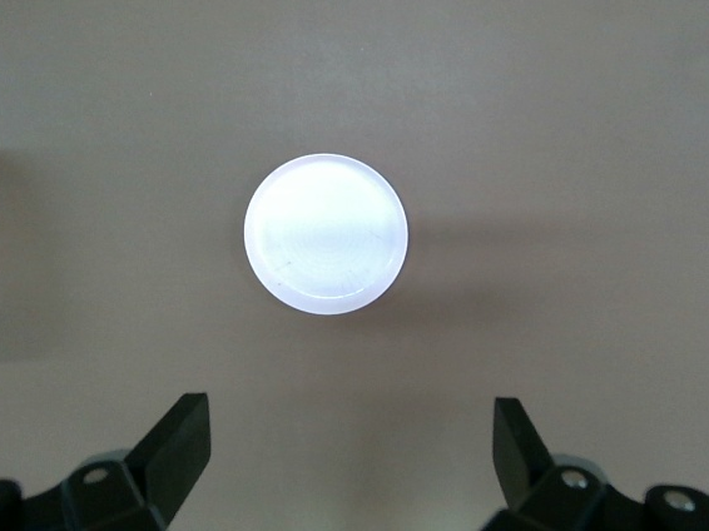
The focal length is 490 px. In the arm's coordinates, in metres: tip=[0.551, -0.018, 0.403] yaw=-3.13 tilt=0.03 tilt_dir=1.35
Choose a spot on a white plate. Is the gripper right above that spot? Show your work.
White plate: at (327, 236)
Going straight down, the gripper lands at: (377, 233)
Gap right in the picture ≈ -0.058 m
Gap up in the picture ≈ -0.002 m
Picture right, in the arm's axes = (cos(yaw), sin(yaw)) = (cos(-3.13), sin(-3.13)) = (-1.000, -0.012)
Picture up, in the arm's axes = (-sin(yaw), cos(yaw)) = (0.012, -1.000)
Move = gap right × picture right + gap up × picture up = -0.058 × (-1.000, -0.012) + (-0.002) × (0.012, -1.000) = (0.058, 0.003) m
New position = tip + move = (0.551, -0.018) + (0.058, 0.003) = (0.609, -0.015) m
Distance to move = √(0.058² + 0.003²) = 0.058 m
Lined up (within 0.02 m)? 0.058 ≥ 0.02, so no
